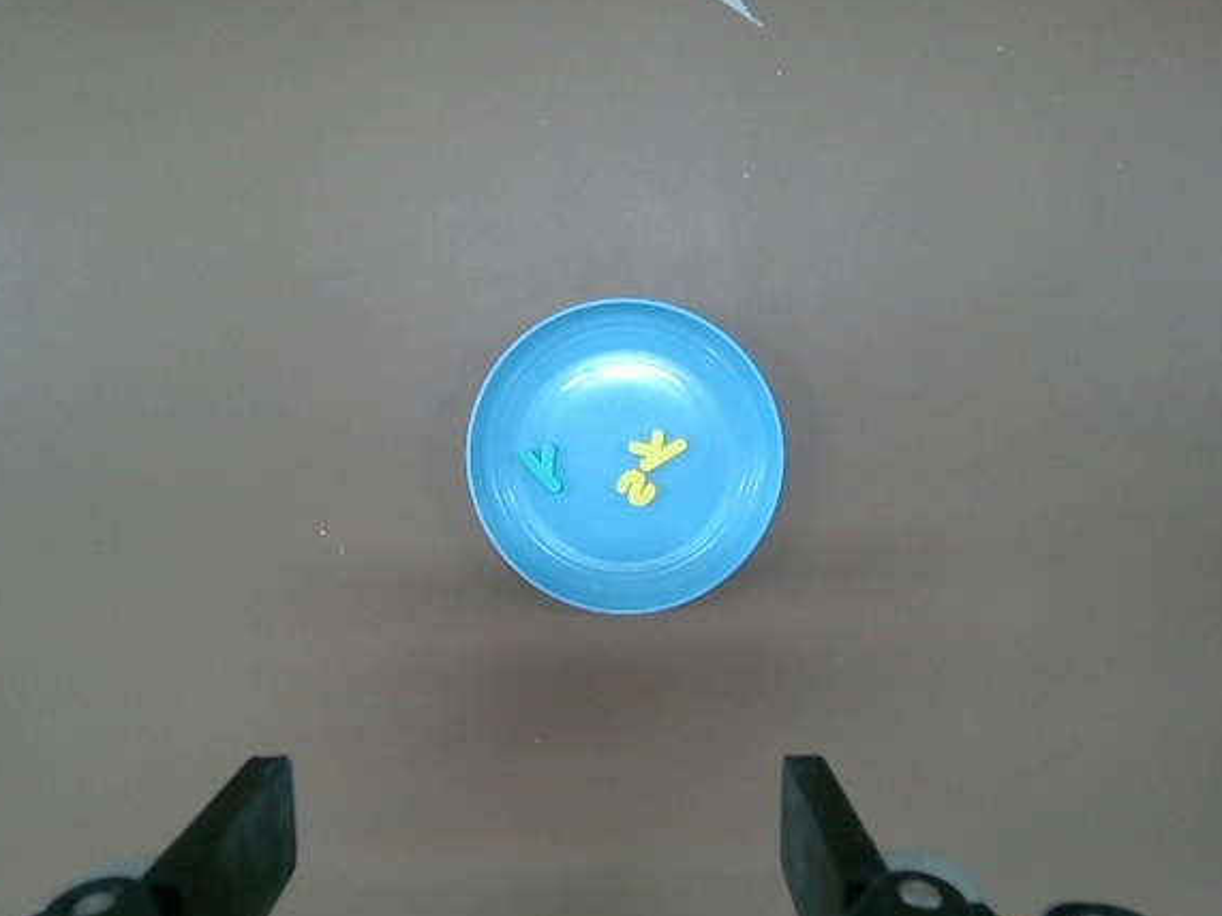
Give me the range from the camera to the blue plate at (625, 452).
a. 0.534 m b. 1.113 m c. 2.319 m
a.
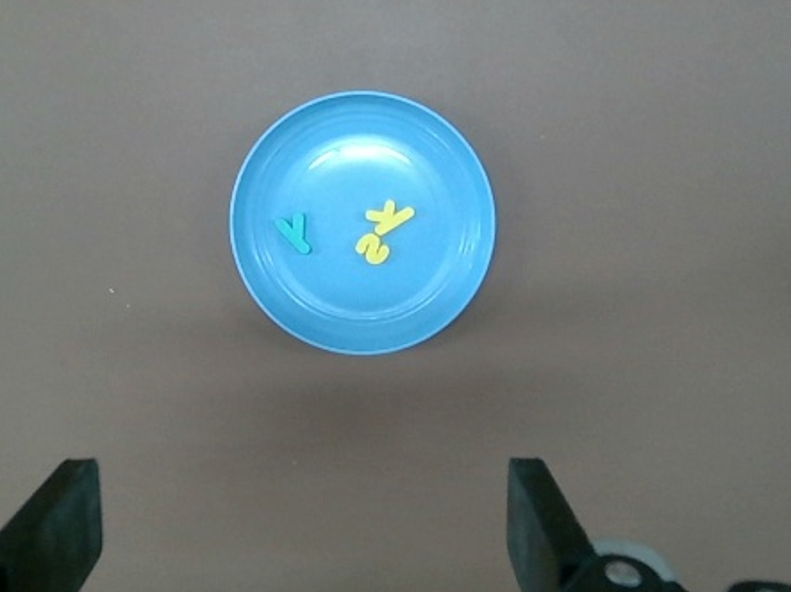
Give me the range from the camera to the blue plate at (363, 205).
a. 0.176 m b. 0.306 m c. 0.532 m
c.
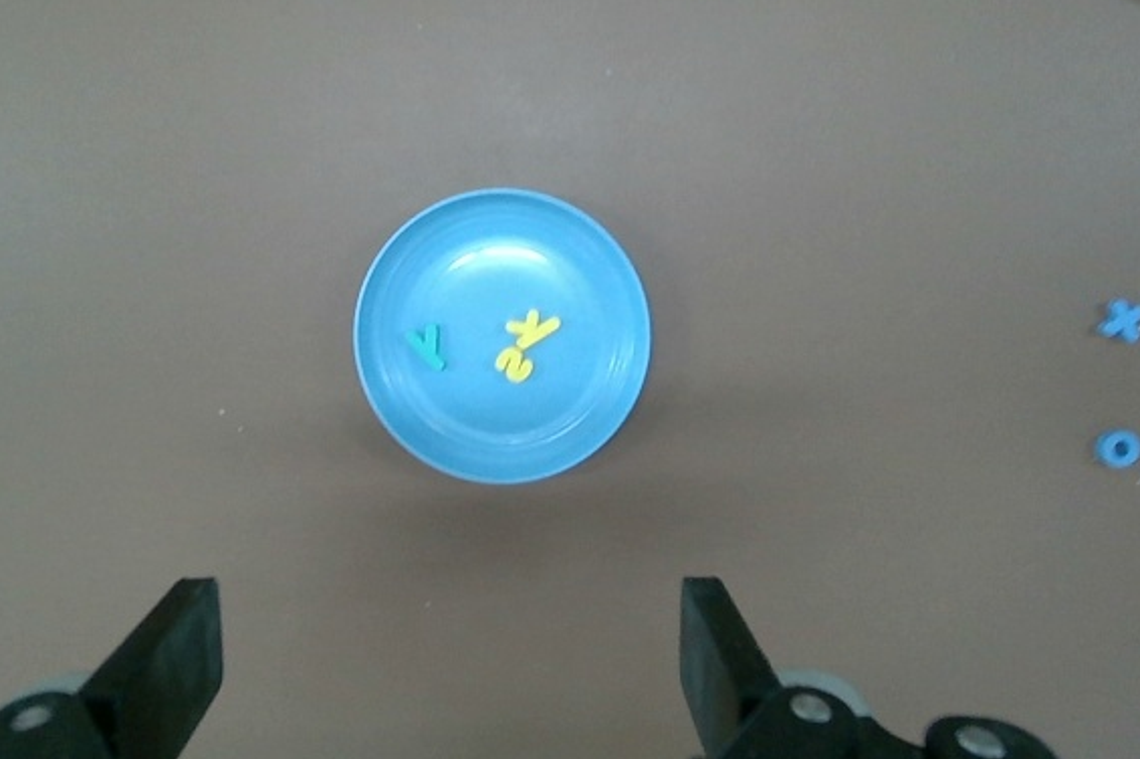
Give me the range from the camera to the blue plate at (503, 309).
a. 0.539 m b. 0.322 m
a.
